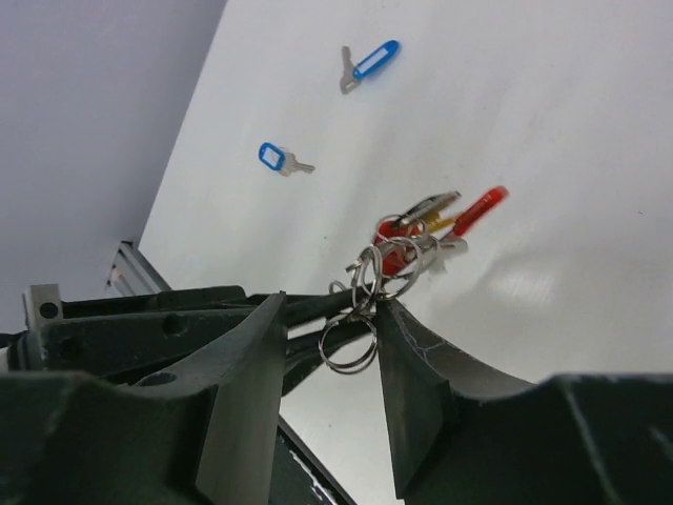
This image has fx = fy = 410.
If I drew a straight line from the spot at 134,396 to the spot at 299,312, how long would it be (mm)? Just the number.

110

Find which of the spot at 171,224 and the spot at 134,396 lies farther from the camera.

spot at 171,224

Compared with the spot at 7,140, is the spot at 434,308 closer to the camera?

Yes

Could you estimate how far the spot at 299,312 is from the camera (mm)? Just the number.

152

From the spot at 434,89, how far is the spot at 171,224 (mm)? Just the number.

405

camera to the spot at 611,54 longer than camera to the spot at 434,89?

No

